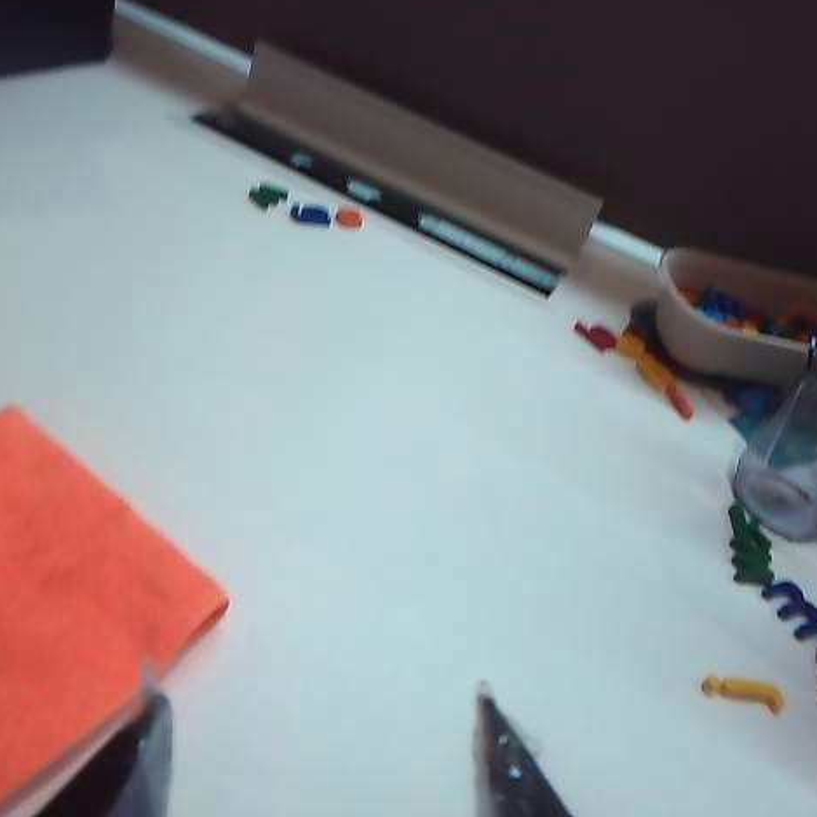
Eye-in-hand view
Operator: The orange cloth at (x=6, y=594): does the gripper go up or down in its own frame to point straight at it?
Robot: down
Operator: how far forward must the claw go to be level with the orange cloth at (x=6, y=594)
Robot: 170 mm
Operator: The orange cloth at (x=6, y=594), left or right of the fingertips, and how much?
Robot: left by 153 mm
